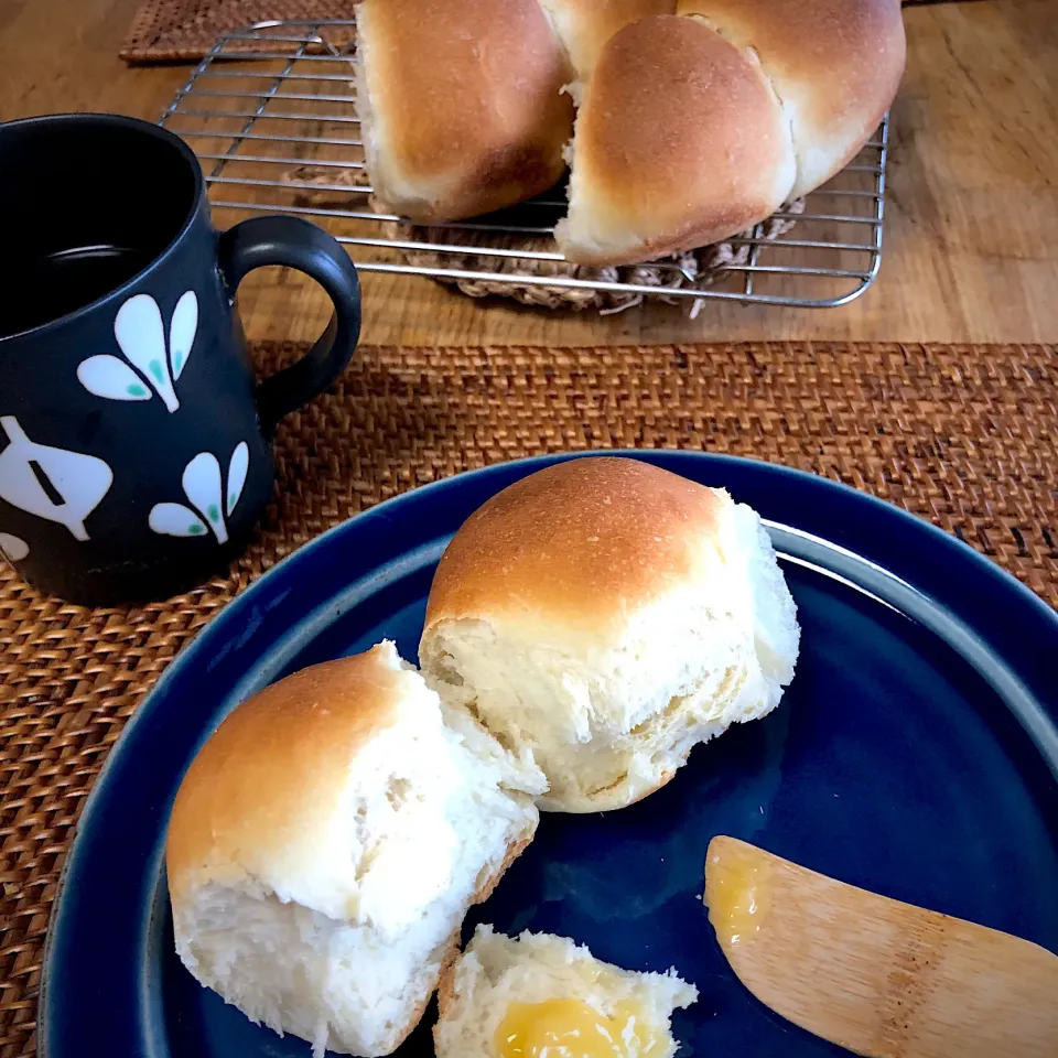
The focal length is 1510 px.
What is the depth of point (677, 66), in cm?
44.2
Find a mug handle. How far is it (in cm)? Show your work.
Pixel: (321, 269)
Edge pixels: (281, 218), (314, 395)
Apparent span = sqrt((314 - 281)**2 + (395 - 218)**2) = 180 px
Actual span ~ 4.4 cm
Depth = focal length * actual span / apparent span = 1510 * 4.4 / 180 = 36.9 cm
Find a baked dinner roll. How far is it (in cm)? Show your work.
Pixel: (607, 626)
Edge pixels: (419, 646), (792, 610)
Apparent span = sqrt((792 - 419)**2 + (646 - 610)**2) = 375 px
Actual span ~ 8.2 cm
Depth = focal length * actual span / apparent span = 1510 * 8.2 / 375 = 33.0 cm
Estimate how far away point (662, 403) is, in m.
0.439
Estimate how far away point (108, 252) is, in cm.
39.2
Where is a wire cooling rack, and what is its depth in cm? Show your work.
Pixel: (321, 174)
Edge pixels: (166, 114), (866, 284)
Apparent span = sqrt((866 - 166)**2 + (284 - 114)**2) = 720 px
Actual span ~ 24.5 cm
Depth = focal length * actual span / apparent span = 1510 * 24.5 / 720 = 51.4 cm
